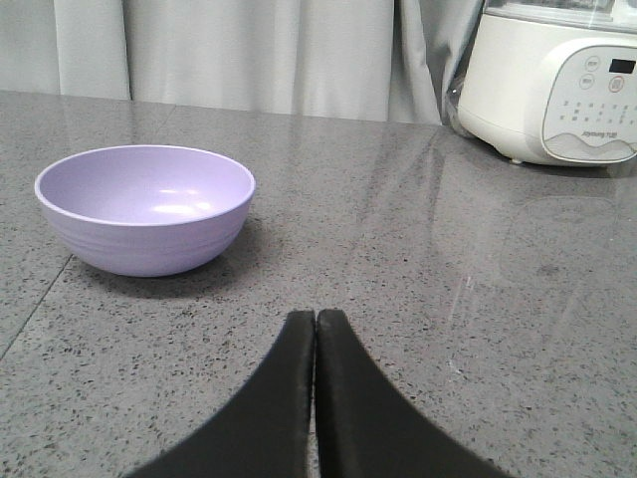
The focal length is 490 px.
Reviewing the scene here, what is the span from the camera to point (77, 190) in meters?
0.344

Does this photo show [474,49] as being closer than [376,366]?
No

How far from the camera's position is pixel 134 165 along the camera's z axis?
0.375 meters

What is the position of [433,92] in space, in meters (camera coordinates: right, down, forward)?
(0.176, -0.203, 0.769)

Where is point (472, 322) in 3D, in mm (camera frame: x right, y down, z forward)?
(99, 63, 322)

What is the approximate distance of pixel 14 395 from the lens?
232mm

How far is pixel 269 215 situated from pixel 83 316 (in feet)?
0.591

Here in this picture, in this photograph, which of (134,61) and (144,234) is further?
(134,61)

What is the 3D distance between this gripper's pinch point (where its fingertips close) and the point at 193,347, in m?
0.172

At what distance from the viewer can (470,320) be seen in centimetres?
32.3

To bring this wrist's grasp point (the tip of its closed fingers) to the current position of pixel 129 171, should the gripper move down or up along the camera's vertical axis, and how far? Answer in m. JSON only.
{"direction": "up", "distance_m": 0.069}

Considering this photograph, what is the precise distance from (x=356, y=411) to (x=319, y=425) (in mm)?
29

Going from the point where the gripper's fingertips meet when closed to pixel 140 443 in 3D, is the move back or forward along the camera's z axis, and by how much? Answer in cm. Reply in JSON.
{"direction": "forward", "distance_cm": 9.6}

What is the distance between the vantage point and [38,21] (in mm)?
673

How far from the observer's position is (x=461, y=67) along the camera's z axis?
759 mm

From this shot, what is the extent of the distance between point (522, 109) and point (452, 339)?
385 millimetres

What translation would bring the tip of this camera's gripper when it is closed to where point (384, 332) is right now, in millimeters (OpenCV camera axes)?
(40, 36, 183)

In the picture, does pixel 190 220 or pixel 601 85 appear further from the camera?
pixel 601 85

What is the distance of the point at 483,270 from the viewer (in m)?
0.384

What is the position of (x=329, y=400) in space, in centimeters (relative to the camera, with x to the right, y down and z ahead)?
(0.2, 3.0, 8.4)

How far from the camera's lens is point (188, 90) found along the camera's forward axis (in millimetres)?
734

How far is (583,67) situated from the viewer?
1.777ft

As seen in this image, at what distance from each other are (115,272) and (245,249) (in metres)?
0.098

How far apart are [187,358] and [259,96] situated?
550mm

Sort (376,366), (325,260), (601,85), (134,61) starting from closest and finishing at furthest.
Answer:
(376,366) < (325,260) < (601,85) < (134,61)

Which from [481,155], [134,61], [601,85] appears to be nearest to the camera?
[601,85]

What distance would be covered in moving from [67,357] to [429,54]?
66.8cm
